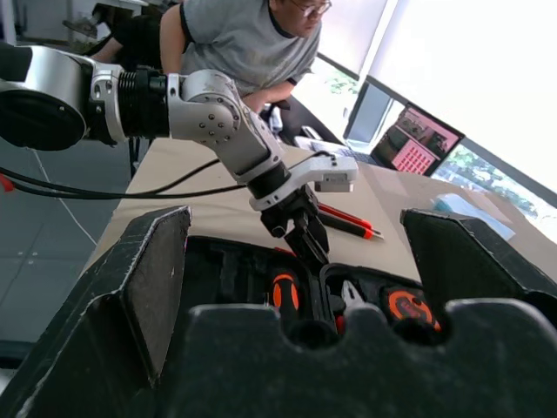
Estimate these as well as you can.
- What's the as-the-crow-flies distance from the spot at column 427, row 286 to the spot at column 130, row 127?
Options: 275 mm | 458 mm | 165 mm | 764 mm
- 275 mm
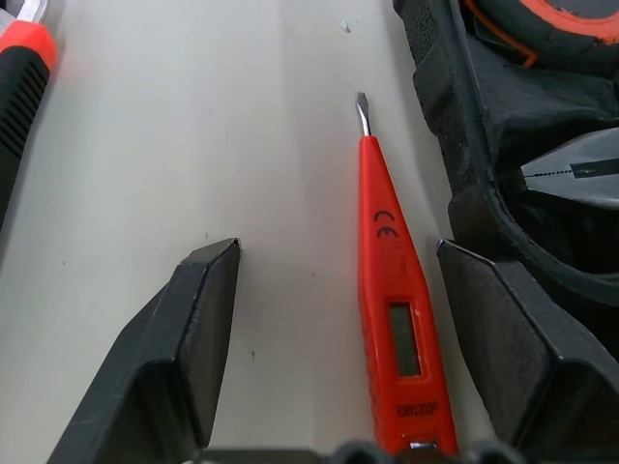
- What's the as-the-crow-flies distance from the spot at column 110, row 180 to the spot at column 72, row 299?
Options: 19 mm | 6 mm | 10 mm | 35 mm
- 35 mm
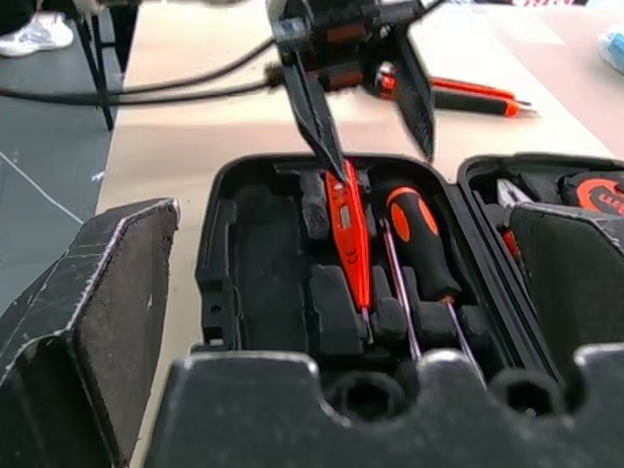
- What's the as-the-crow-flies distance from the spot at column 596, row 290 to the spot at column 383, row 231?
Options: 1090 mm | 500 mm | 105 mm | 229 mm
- 229 mm
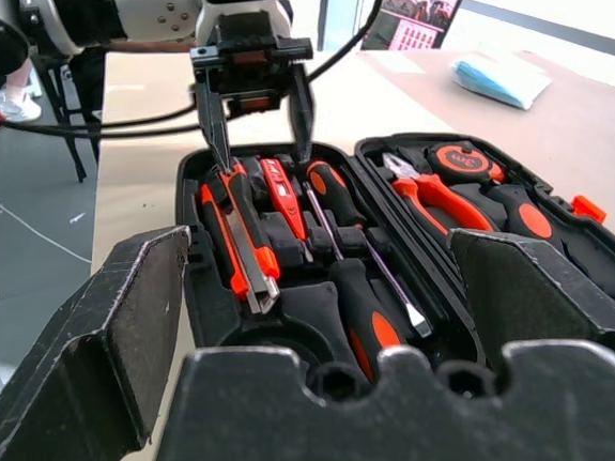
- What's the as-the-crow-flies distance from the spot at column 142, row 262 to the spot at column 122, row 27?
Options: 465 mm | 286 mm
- 286 mm
